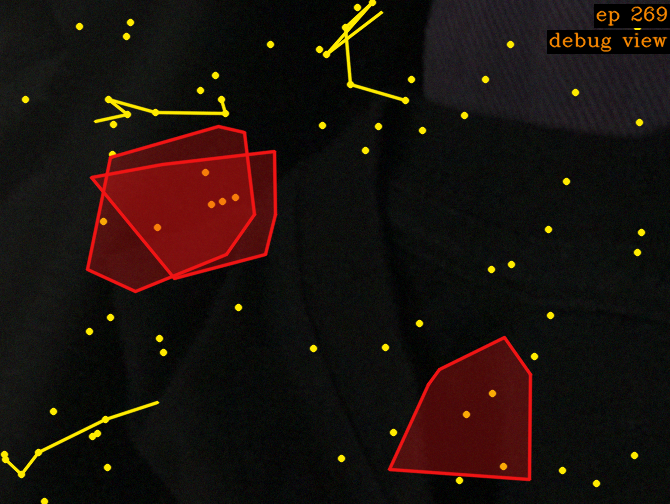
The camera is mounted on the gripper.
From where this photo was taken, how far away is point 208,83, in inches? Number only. 7.2
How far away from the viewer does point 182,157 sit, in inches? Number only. 7.2
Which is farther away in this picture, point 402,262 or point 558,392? point 402,262
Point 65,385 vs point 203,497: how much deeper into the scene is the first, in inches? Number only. 1.0
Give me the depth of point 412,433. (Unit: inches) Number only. 5.5
